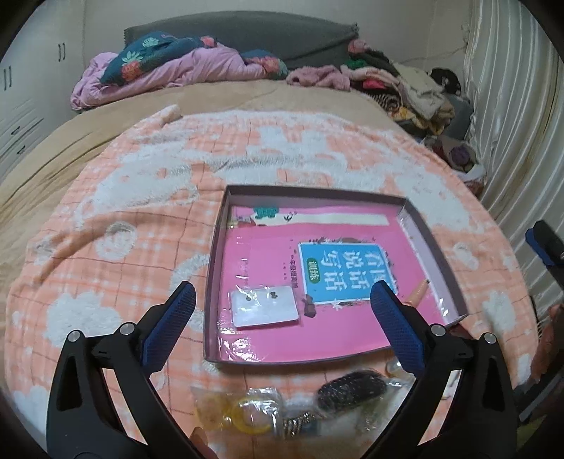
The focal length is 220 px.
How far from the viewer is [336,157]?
1.561 ft

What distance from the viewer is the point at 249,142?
47.0cm

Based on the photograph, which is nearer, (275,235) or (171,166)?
(275,235)

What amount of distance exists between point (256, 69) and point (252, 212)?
1244 millimetres

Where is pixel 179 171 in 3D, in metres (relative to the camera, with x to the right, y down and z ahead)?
(-0.187, -0.098, 0.359)

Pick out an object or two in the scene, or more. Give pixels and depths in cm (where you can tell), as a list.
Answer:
- shallow purple box [437,254]: 25.8 cm
- bag [246,415]

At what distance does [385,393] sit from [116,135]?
33.69 inches

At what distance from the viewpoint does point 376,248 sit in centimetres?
28.6

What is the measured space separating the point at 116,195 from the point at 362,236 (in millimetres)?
424

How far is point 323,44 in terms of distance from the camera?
1.36 meters

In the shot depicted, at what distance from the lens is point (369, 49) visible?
129.3cm

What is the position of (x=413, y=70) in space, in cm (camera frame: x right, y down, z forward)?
(114.4, -133.2, 126.2)

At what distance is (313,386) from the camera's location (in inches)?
6.42

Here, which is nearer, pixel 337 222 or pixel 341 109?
pixel 337 222

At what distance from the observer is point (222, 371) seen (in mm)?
163

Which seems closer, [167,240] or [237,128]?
[167,240]

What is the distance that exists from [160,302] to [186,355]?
67 mm

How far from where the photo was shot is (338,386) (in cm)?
14.0
